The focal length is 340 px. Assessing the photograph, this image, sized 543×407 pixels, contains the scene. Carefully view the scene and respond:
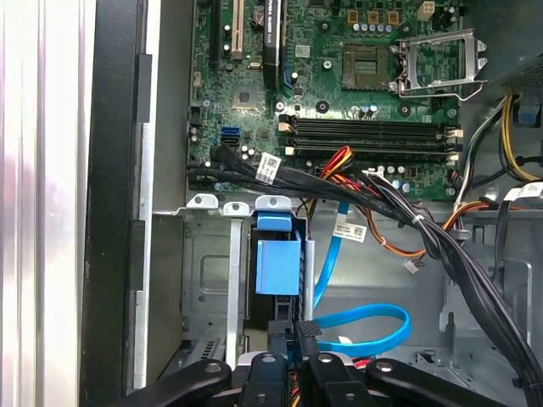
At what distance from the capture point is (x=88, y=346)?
0.145 m

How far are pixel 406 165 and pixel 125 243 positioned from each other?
0.812ft

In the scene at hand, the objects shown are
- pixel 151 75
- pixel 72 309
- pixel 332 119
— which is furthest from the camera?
pixel 72 309

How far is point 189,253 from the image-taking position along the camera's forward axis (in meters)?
0.317

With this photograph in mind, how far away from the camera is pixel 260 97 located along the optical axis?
306 millimetres

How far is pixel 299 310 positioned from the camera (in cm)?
17.1

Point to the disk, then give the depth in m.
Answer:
(279, 267), 0.162 m

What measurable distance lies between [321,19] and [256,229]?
24.0 centimetres

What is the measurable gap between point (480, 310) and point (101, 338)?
0.672 feet

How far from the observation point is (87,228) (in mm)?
146

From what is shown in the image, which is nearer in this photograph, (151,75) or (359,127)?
(151,75)

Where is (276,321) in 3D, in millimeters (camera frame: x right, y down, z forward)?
(3, 57, 166)

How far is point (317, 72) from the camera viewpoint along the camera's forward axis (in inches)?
12.09

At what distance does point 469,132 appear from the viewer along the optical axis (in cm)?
31.4

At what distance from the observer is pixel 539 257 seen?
0.211m

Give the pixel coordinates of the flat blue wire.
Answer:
(372,348)

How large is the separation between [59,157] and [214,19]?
0.646ft

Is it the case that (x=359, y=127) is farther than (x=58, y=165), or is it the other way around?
(x=58, y=165)

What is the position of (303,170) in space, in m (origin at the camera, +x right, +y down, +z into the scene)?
(0.030, -0.033, 0.304)
